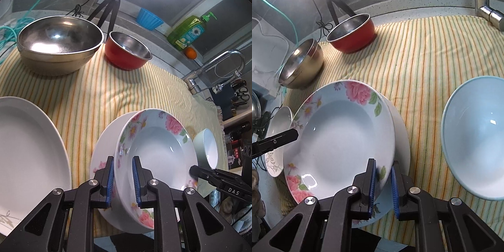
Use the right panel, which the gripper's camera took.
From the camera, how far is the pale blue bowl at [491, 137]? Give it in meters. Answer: I'd say 0.116 meters.
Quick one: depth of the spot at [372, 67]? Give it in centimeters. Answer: Roughly 23.1 centimeters.
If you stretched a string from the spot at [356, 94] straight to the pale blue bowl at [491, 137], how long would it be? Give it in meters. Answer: It's about 0.170 meters.
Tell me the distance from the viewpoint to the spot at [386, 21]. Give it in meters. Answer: The spot at [386, 21] sits about 0.334 meters away.
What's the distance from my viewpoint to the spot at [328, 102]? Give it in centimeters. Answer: Roughly 18.8 centimeters.
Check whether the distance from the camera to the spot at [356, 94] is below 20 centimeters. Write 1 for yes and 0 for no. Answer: 1
